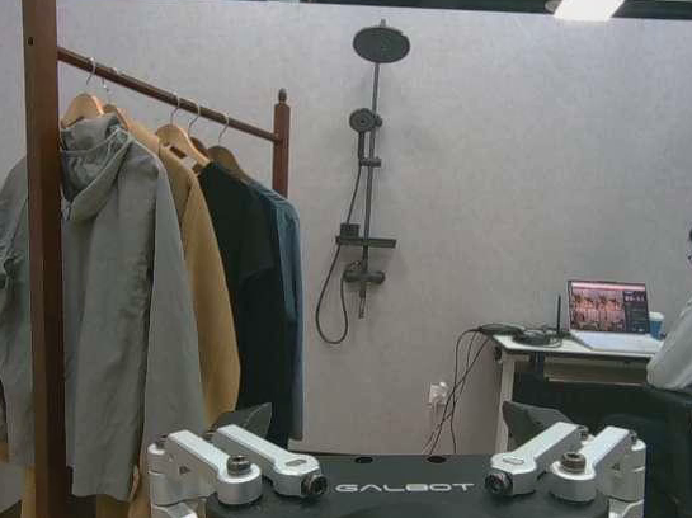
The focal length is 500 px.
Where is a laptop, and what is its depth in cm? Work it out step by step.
Position in the image: (607, 310)
Endpoints: (570, 315), (647, 319)
Span in the image = √((647 − 570)² + (319 − 315)²) = 77 px
Actual span ≈ 33.2 cm
Distance = focal length × actual span ÷ span in the image = 500 × 33.2 ÷ 77 = 215.6 cm
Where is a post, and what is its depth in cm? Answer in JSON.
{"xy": [34, 24], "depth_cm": 83.7}
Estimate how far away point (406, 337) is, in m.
2.380
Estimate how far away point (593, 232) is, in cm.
229.4
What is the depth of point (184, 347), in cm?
81.1
